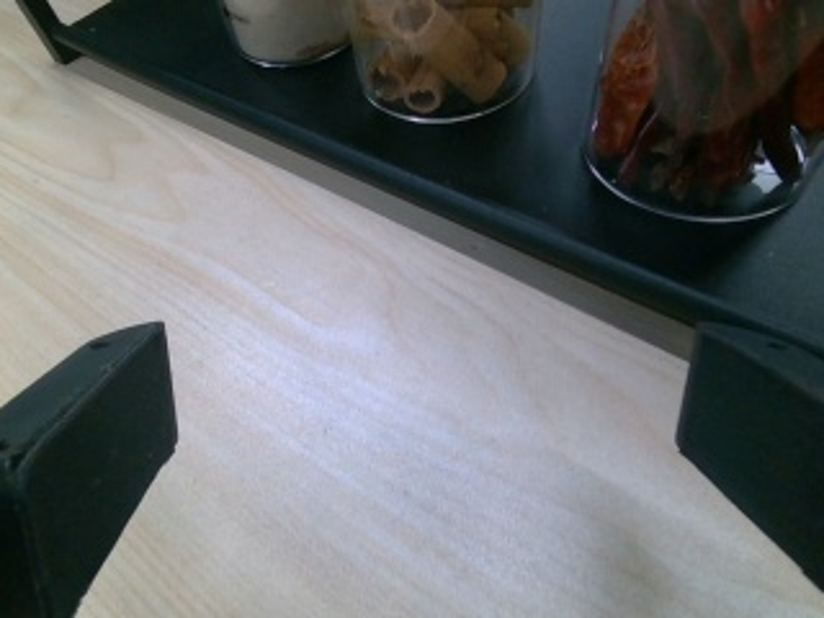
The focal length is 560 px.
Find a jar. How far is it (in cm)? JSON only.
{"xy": [441, 50], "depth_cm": 17.3}
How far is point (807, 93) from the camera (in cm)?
12.6
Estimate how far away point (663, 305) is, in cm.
13.9
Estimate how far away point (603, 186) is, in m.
0.165
